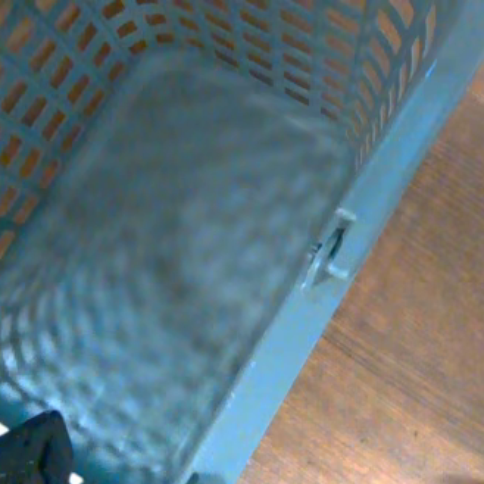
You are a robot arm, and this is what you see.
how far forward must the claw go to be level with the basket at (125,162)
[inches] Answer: 13.8
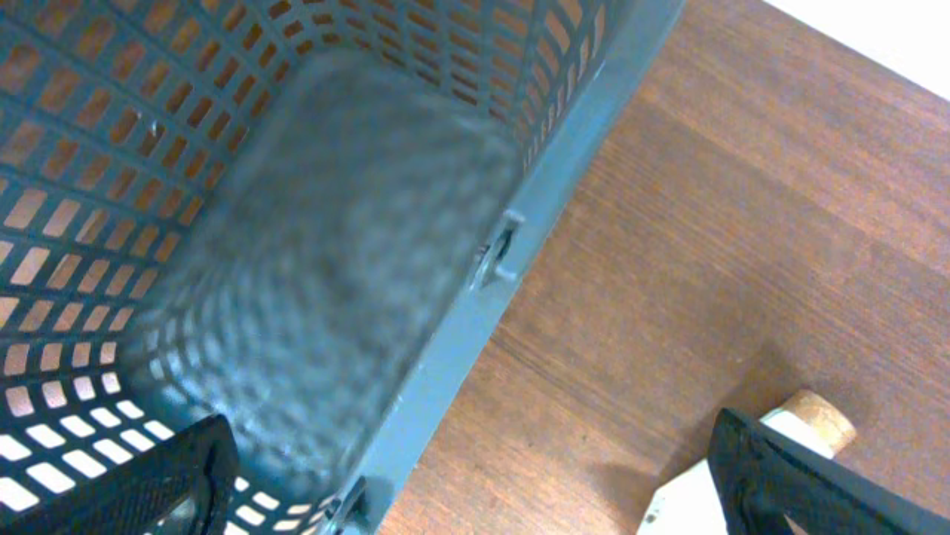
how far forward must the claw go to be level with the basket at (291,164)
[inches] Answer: 13.8
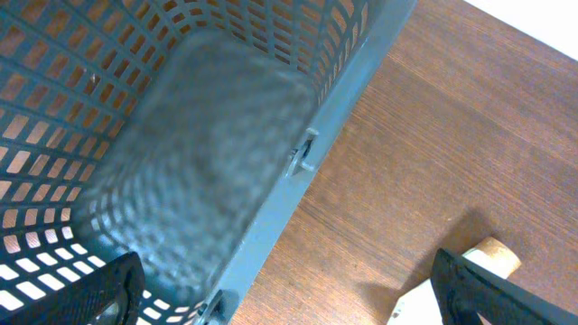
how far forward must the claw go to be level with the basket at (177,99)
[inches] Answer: 13.8
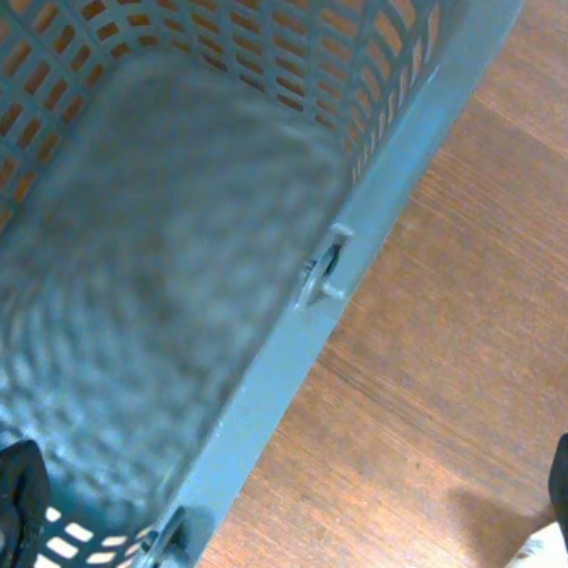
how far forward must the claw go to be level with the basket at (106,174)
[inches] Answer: 13.8
